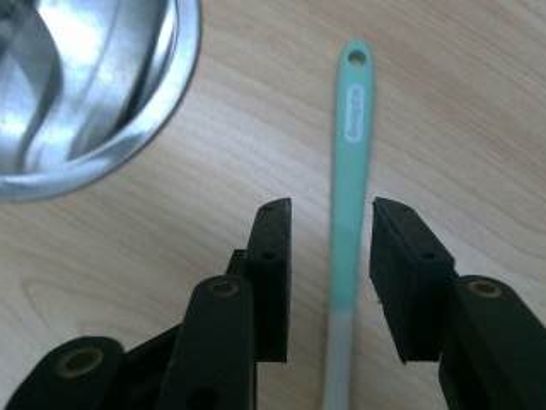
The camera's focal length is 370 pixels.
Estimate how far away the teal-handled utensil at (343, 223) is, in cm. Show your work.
Real span: about 1.3 cm
Edges: (329, 223), (361, 225)
Apparent span = sqrt((361 - 329)^2 + (225 - 223)^2) = 32 px
Distance from the camera = focal length * real span / apparent span = 370 * 1.3 / 32 = 15.0 cm
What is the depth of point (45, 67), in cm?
15.5
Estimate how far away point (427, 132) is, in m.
0.15
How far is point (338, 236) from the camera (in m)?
0.15
